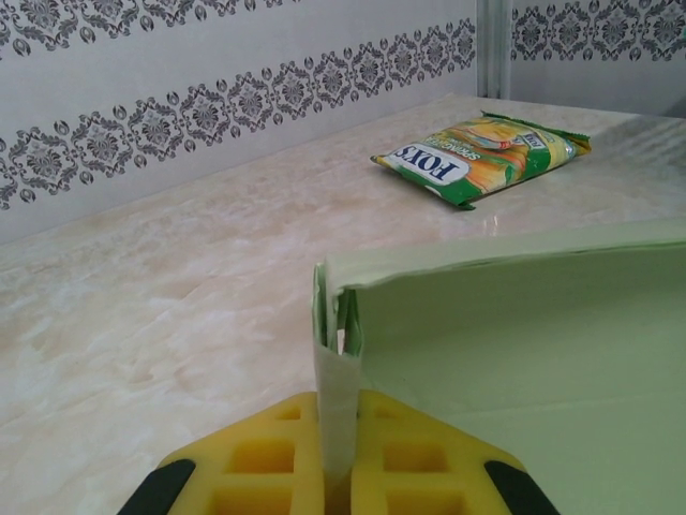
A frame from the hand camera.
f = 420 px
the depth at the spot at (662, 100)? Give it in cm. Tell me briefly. The z-distance from the camera to the spot at (662, 100) is 49.8 cm.
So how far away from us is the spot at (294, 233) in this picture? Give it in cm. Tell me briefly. The z-distance from the camera to the spot at (294, 233) is 35.1 cm.
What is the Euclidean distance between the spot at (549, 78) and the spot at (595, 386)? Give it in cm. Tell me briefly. The distance separating the spot at (549, 78) and the spot at (595, 386) is roughly 63.7 cm.
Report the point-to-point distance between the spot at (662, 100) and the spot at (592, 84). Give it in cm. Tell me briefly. Measured point to point, the spot at (662, 100) and the spot at (592, 84) are 9.1 cm apart.
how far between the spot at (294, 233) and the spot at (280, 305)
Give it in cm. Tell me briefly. Straight-line distance, the spot at (294, 233) to the spot at (280, 305): 9.6 cm.
